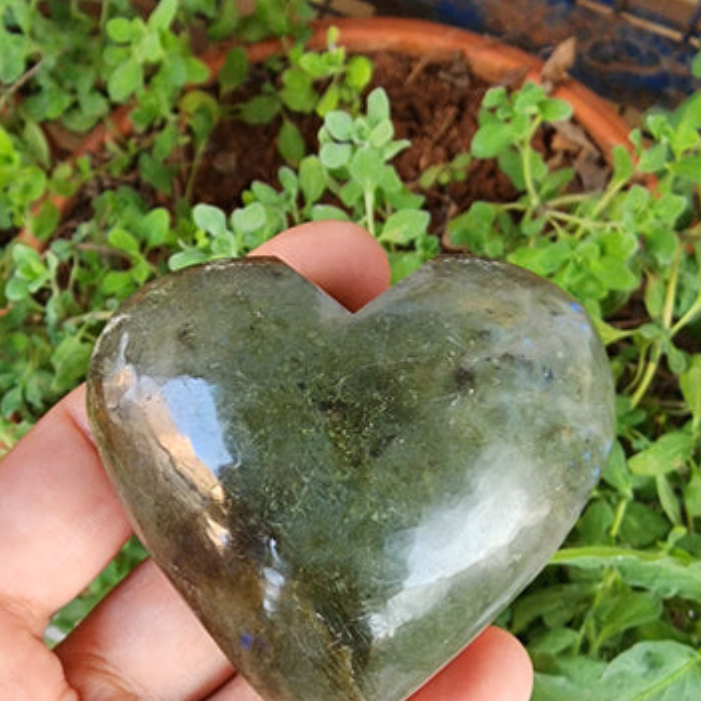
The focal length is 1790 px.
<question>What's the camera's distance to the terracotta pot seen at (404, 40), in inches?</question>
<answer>roughly 26.0 in</answer>
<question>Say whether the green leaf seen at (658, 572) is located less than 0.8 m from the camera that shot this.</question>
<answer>yes</answer>
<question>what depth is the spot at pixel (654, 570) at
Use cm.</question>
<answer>roughly 49.8 cm</answer>
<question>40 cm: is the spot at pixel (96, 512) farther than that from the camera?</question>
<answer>yes</answer>
